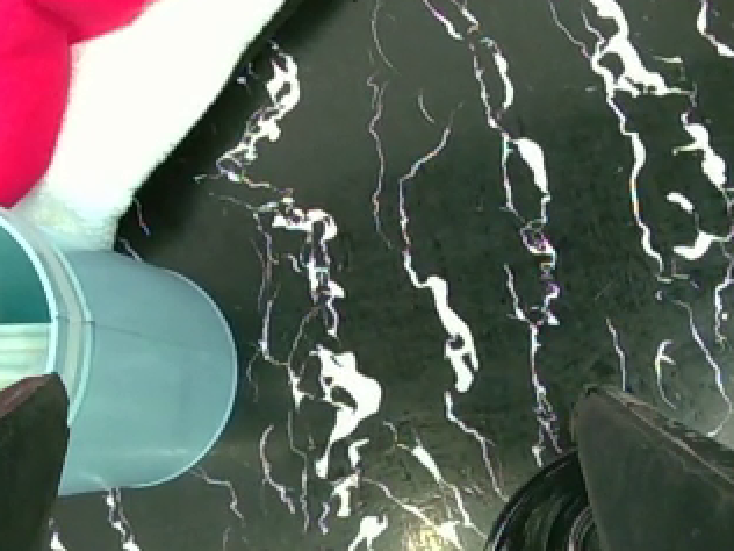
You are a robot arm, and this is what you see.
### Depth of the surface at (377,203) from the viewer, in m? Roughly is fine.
Roughly 0.42 metres

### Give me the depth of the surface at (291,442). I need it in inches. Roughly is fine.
Roughly 16 inches

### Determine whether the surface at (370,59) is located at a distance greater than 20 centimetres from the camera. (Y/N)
Y

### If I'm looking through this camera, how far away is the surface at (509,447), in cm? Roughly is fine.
Roughly 39 centimetres

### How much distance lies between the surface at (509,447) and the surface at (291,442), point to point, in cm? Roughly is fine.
Roughly 10 centimetres

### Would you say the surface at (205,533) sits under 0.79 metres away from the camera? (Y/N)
Y

